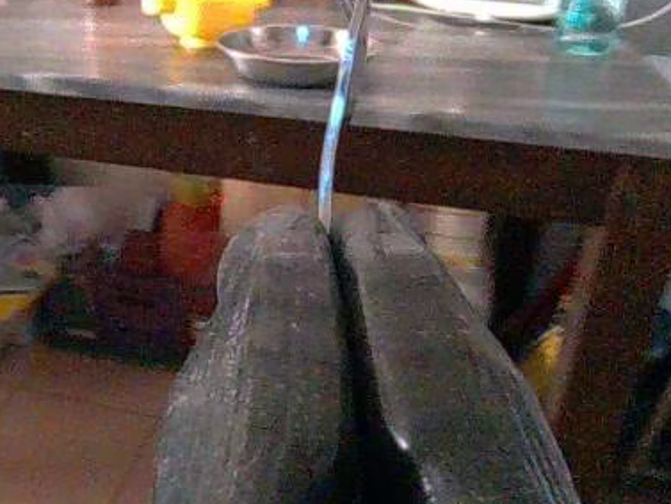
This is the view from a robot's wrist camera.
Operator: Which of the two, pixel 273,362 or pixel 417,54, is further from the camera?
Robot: Pixel 417,54.
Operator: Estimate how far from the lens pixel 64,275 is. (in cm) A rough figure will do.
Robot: 127 centimetres.
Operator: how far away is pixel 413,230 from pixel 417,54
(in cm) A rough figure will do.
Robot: 72 centimetres.
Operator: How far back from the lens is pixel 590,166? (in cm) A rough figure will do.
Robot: 59 centimetres.
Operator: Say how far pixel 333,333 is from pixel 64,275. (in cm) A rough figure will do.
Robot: 130 centimetres.
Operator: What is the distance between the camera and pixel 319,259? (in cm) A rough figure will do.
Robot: 8 centimetres.
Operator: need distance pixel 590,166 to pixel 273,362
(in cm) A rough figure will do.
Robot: 57 centimetres.
